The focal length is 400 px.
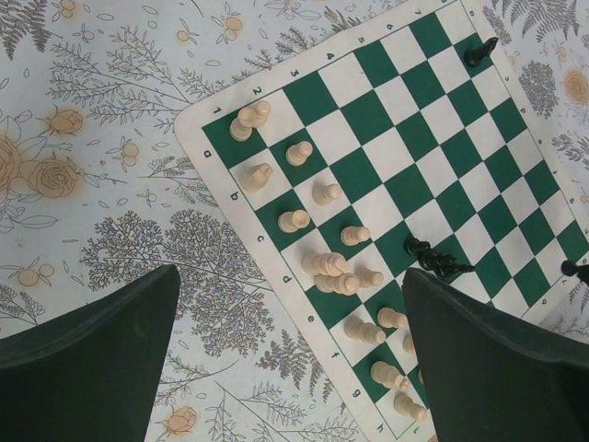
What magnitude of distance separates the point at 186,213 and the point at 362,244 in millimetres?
144

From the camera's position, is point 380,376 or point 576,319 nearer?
point 380,376

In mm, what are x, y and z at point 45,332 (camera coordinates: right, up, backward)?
(-53, -24, -84)

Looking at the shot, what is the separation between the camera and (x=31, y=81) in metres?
0.264

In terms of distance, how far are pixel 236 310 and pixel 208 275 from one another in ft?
0.110

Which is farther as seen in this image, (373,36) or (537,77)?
(537,77)

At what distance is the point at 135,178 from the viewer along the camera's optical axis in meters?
0.279

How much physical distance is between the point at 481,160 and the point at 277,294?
9.42 inches

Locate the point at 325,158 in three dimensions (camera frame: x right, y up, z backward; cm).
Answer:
(2.5, 5.1, -32.7)

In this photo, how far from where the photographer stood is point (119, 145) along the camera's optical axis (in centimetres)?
27.8

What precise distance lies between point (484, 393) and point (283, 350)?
230 millimetres

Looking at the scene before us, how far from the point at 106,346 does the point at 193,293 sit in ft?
0.645

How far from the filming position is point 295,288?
0.308 metres

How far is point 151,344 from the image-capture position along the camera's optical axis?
0.120 m

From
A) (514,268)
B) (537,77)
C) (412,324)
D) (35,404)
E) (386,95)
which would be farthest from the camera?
(537,77)

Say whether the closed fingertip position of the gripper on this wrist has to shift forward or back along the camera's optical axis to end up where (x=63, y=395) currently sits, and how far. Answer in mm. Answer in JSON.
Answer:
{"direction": "back", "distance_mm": 74}

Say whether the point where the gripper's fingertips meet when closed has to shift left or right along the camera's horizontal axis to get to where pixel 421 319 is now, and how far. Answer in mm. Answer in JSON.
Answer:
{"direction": "right", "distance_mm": 42}

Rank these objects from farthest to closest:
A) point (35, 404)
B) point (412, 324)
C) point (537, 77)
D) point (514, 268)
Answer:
1. point (537, 77)
2. point (514, 268)
3. point (412, 324)
4. point (35, 404)

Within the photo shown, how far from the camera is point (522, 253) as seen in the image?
0.387m

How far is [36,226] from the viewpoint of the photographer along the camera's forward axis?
0.257 meters

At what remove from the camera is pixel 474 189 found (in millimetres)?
374

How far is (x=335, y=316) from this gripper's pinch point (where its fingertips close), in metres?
0.180

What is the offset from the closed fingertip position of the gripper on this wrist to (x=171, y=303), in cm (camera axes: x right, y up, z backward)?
(-4.3, -0.9, 0.9)

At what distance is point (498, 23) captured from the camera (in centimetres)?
40.8

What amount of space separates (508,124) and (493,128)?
2.1 cm

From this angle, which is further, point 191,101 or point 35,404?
point 191,101

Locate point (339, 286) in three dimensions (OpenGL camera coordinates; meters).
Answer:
(0.031, -0.046, -0.276)
